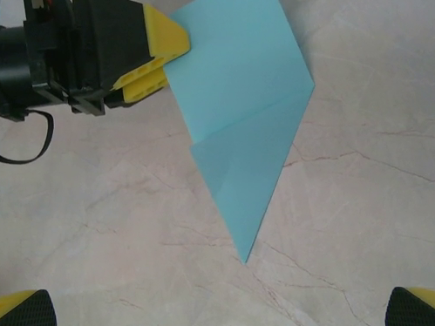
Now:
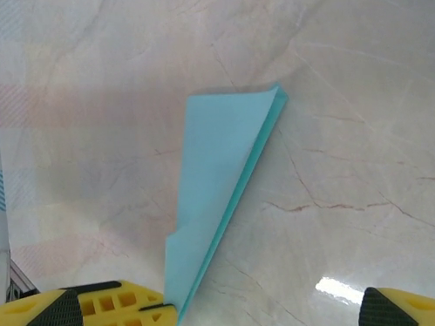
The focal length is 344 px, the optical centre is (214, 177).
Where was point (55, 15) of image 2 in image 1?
hidden
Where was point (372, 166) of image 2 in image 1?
[345, 129]
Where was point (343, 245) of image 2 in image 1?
[322, 185]
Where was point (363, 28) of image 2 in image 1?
[344, 45]
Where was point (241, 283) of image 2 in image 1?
[233, 233]
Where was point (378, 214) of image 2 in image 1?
[348, 160]
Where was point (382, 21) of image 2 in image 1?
[356, 41]
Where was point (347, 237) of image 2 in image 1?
[325, 179]
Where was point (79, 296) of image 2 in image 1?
moved
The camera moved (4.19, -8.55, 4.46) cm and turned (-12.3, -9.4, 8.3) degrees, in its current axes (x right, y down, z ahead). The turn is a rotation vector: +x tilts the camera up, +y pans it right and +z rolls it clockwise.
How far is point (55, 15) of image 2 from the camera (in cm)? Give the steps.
Match in image 1: hidden, so can't triangulate
Estimated depth ≈ 38.2 cm
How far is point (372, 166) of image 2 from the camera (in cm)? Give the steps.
Match in image 1: (345, 129)
Lens distortion: small
Corrected for the turn = (345, 129) rotated by (12.3, 9.4, -8.3) degrees = (410, 16)
Disparity in y = 16 - 166 = -150 px
Pixels from centre = 16 - 177 = -161 px
Depth = (focal length * move down - pixels from centre * move ahead) / disparity = (344 * (-8.55) - (-161) * 4.46) / (-150) = (-2941.2 - (-718.06)) / (-150) = -2223.14 / (-150) = 14.8 cm
